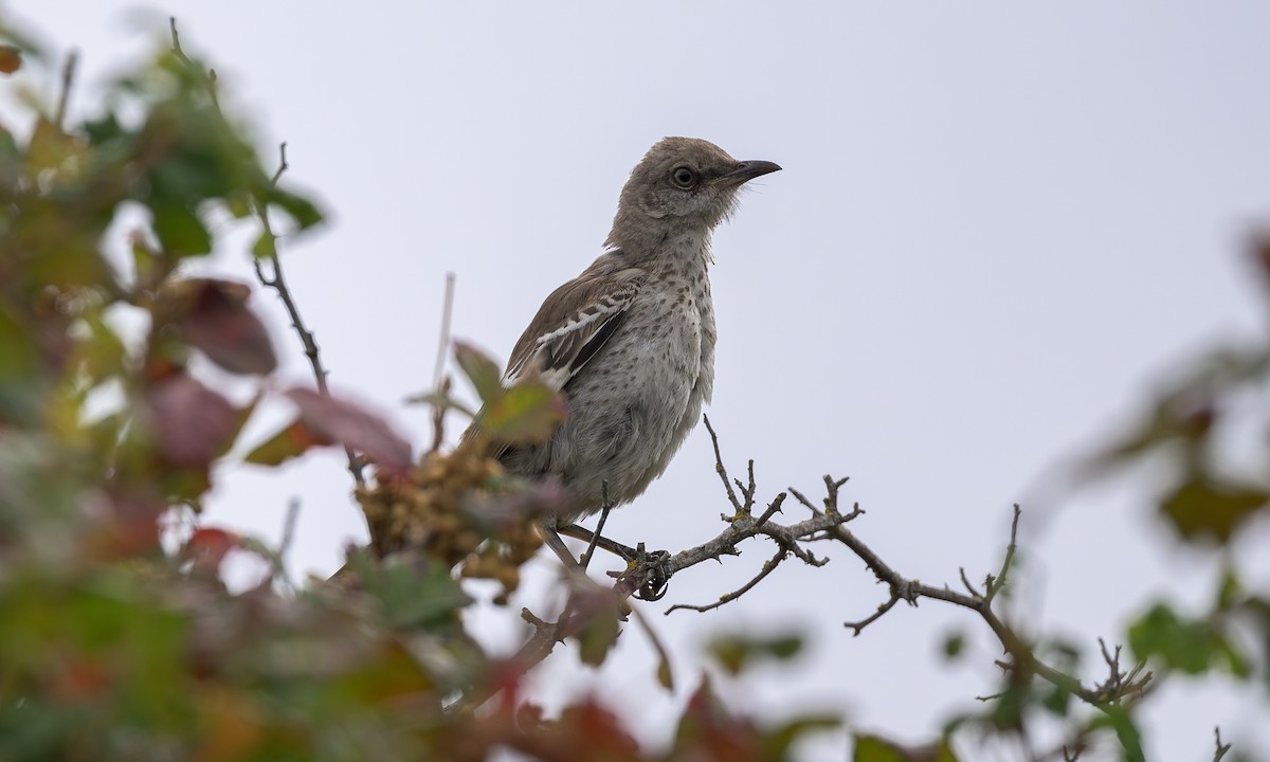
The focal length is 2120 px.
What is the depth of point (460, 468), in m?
0.310
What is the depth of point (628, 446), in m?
0.592
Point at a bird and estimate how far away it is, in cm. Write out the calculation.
Pixel: (633, 336)
Endpoints: (552, 548), (705, 141)
Span in the image = √((705 − 552)² + (548 − 141)²) = 435 px
True span ≈ 12.5 cm
Depth = focal length × true span / span in the image = 2120 × 12.5 / 435 = 60.9 cm
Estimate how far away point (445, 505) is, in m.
0.309
